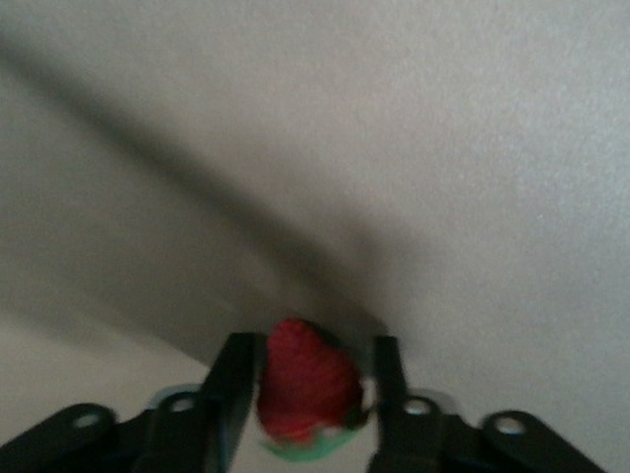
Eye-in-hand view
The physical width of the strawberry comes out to 2.7cm.
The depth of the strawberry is 13.1cm.
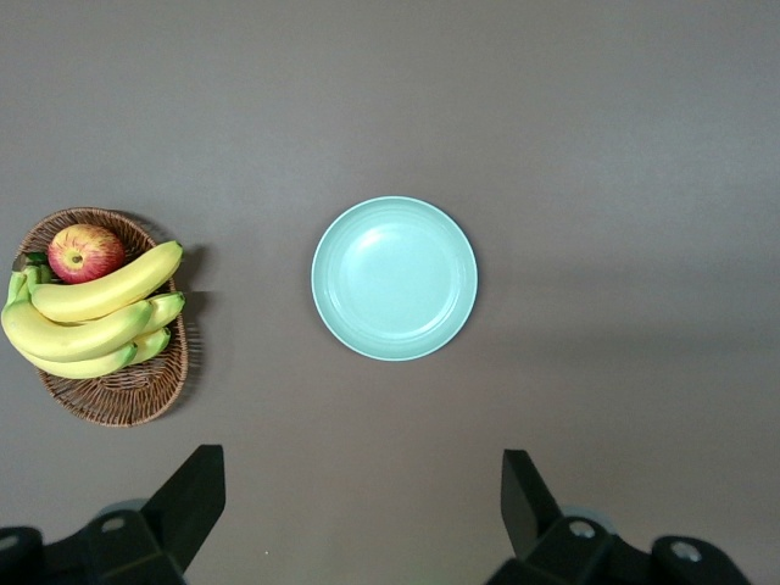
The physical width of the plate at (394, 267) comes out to 19.8cm.
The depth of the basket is 61.5cm.
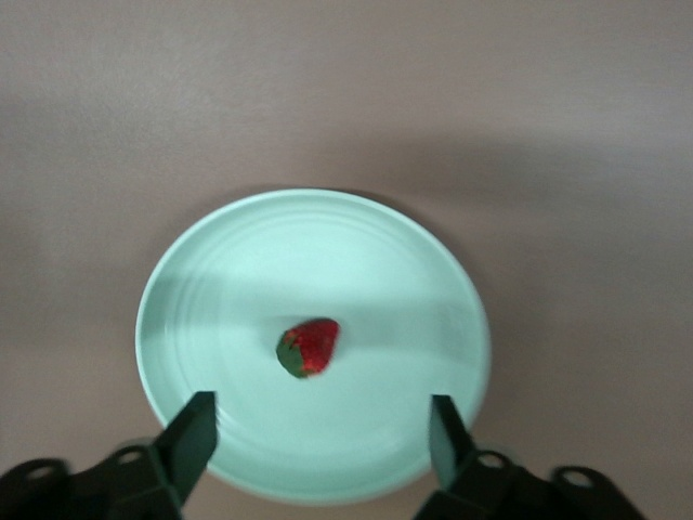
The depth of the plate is 23.7cm.
